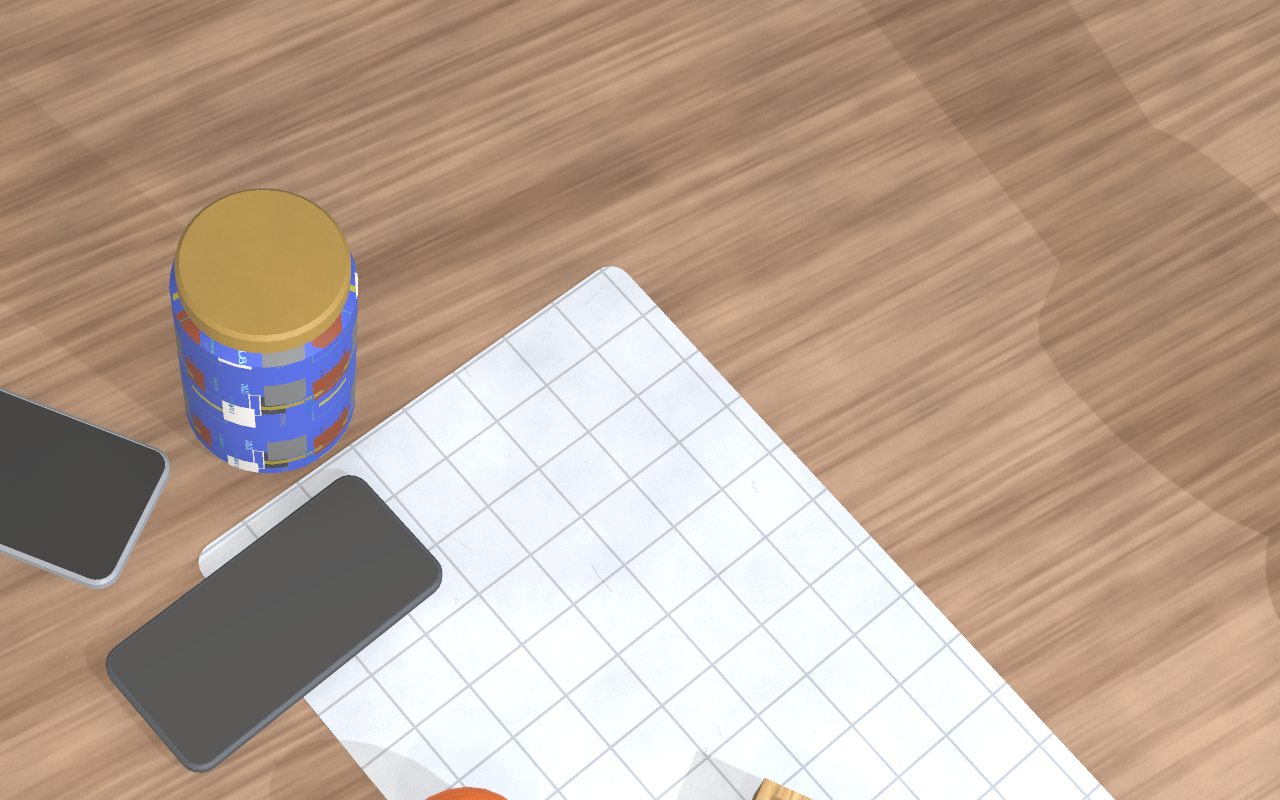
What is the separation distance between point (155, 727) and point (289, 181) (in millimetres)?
293

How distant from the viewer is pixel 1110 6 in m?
1.24

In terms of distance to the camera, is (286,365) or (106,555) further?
(106,555)

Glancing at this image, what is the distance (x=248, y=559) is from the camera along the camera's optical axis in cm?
102.3

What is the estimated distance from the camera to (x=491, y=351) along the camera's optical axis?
3.588ft

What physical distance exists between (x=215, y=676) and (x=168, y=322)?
0.19m

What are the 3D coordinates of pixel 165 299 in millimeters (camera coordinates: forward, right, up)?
(1084, -232, 49)

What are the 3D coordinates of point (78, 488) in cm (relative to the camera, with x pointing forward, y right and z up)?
(102.8, -26.1, -4.1)

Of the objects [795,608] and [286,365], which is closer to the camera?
[286,365]

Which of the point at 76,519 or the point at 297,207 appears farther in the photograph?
the point at 76,519

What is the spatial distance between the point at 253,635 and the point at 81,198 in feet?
0.82

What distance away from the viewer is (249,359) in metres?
0.94

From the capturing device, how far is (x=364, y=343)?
108.8 centimetres

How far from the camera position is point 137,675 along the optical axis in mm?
993

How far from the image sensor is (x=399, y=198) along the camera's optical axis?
1125 millimetres

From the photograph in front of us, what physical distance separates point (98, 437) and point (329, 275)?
17.1 centimetres

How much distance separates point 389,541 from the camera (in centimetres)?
103.5

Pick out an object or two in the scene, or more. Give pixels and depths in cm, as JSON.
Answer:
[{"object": "phone", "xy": [273, 623], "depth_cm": 101.1}]
